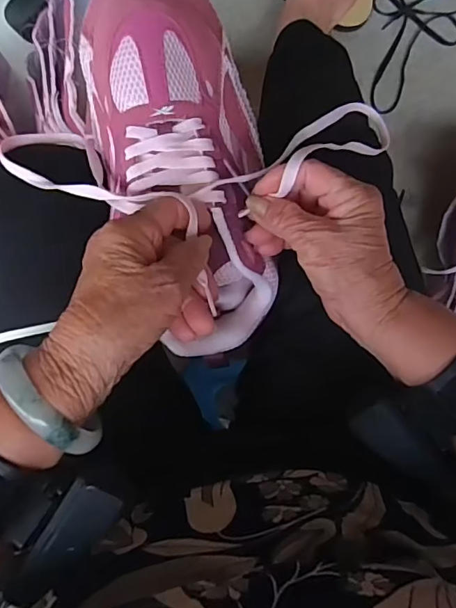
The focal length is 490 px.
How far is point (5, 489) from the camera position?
0.792 ft

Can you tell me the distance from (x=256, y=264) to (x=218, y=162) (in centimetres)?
7.4

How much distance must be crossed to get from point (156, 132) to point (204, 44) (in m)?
0.074

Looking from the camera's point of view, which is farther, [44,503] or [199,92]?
[199,92]

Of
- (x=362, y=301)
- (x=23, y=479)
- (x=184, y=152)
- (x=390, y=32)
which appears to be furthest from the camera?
(x=390, y=32)

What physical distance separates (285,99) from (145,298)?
36.7cm

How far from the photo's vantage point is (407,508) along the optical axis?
0.318 meters

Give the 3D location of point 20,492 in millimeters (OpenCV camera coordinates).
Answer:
(-96, 87, 248)

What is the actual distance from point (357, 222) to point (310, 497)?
0.541 feet

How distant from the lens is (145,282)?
25.8cm

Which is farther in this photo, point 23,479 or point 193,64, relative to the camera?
point 193,64

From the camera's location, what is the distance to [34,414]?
24.0 centimetres

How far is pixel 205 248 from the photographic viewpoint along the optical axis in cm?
30.4

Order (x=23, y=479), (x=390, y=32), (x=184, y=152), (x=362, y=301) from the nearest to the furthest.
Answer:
1. (x=23, y=479)
2. (x=362, y=301)
3. (x=184, y=152)
4. (x=390, y=32)

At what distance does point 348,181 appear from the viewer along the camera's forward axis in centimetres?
28.7

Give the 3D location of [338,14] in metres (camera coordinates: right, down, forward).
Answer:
(0.149, -0.390, 0.618)

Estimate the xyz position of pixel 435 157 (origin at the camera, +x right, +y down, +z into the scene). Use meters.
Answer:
(0.310, -0.219, 0.699)

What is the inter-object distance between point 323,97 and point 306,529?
1.362ft

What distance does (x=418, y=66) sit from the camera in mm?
662

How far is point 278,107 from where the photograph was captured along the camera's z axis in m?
0.523

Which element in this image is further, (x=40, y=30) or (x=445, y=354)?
(x=40, y=30)

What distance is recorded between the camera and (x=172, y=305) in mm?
264

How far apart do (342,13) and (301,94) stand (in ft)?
0.674
